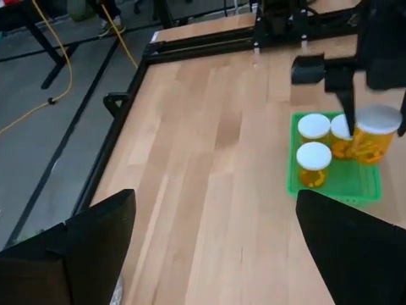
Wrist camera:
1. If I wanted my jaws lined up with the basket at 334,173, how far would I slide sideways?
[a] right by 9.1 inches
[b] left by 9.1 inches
a
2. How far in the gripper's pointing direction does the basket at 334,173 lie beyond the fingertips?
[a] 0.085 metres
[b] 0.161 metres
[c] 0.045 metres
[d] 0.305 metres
d
